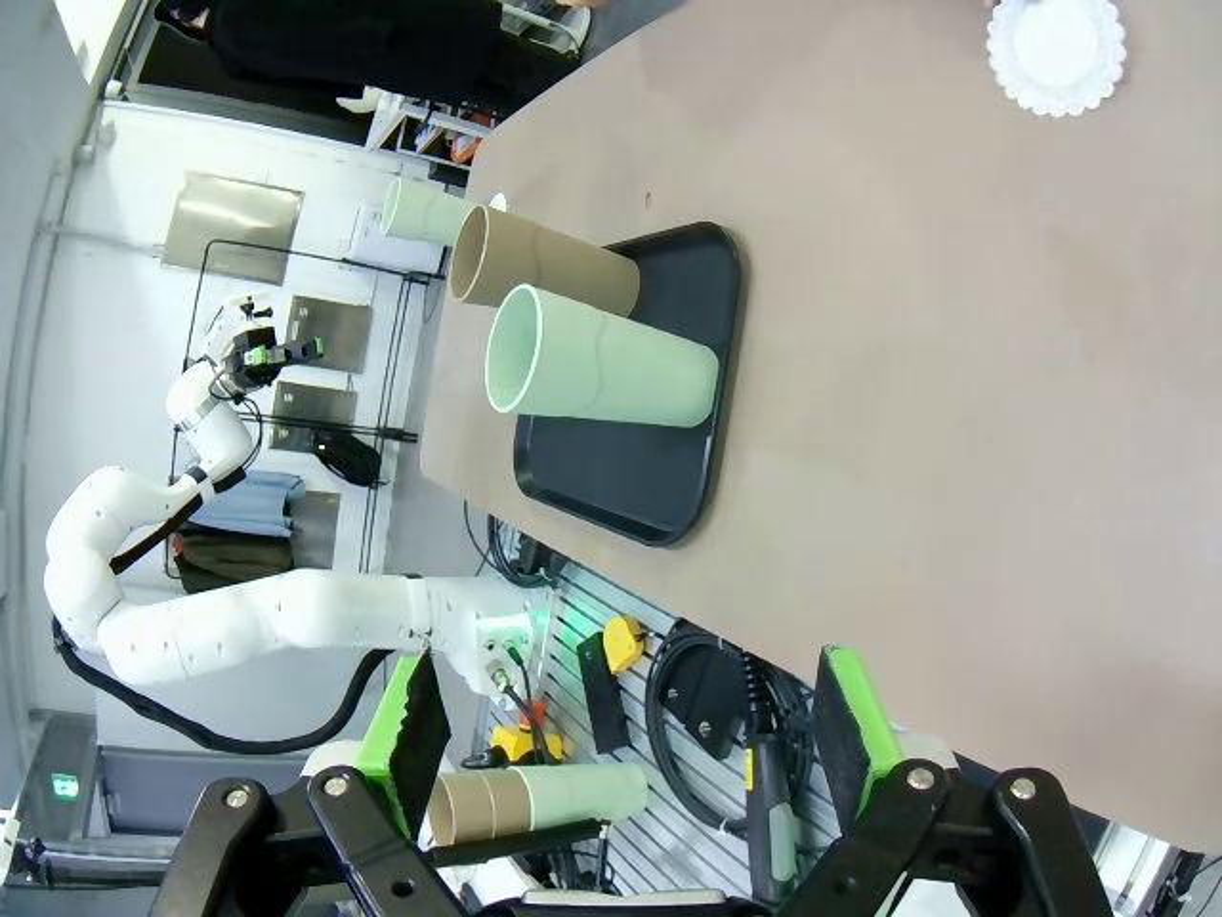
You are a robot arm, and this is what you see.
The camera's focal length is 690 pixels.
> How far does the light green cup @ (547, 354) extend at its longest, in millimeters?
169 millimeters
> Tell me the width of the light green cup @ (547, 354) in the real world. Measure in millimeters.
72 millimeters
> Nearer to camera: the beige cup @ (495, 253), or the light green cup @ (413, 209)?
the beige cup
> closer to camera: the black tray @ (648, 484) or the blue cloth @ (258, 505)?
the black tray
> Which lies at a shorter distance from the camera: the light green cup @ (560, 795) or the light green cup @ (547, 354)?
the light green cup @ (547, 354)
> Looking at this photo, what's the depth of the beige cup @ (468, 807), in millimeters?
641 millimeters
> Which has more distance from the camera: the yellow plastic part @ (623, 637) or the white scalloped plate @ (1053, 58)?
the yellow plastic part
